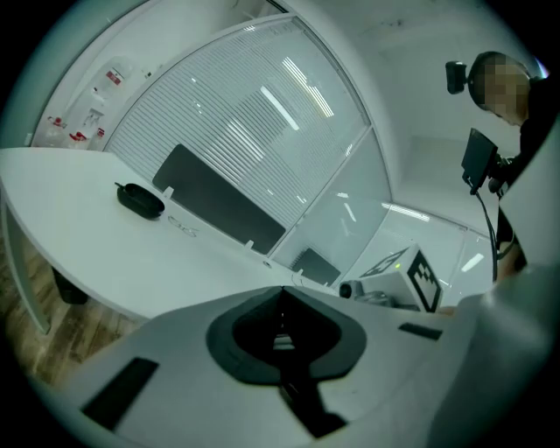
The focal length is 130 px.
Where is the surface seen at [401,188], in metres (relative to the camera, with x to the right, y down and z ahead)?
(1.961, -0.559, 1.653)

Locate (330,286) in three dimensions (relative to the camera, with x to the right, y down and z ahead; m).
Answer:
(0.607, 0.762, 1.439)

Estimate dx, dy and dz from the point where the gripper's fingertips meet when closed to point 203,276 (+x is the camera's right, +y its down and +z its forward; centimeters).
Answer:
(-21.4, 9.0, 20.5)

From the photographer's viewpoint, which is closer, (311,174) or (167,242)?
(167,242)

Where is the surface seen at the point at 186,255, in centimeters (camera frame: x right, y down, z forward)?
(-26.6, 9.4, 32.8)

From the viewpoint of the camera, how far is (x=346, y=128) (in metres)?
0.864

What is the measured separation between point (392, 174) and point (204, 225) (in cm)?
213.6

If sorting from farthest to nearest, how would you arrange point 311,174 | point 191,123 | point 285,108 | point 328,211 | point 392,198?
point 392,198 → point 328,211 → point 311,174 → point 285,108 → point 191,123

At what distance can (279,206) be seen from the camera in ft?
2.693

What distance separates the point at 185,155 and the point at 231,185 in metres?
0.257

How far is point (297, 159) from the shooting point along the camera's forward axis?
0.774m

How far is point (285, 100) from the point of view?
2.000ft

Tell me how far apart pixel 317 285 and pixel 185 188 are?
1.254 metres

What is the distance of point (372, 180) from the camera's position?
1218mm

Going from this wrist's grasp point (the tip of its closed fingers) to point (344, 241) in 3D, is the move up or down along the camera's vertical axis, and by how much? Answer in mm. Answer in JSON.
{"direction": "down", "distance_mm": 133}

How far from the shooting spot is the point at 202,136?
51.6 centimetres

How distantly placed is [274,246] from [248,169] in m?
0.510

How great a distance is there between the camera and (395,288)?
0.078 meters

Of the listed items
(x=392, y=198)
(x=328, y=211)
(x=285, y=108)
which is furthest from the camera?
(x=392, y=198)

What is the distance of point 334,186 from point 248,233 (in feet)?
2.426

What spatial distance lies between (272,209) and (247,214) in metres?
0.169

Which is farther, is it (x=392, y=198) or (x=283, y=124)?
(x=392, y=198)

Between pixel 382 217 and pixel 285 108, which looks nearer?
pixel 285 108

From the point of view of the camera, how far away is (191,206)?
0.569 meters

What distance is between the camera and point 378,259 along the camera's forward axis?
4.838 feet

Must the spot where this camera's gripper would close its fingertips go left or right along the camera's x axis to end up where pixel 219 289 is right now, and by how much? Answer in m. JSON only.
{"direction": "left", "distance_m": 0.170}

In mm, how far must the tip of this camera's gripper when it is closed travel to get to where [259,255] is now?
748
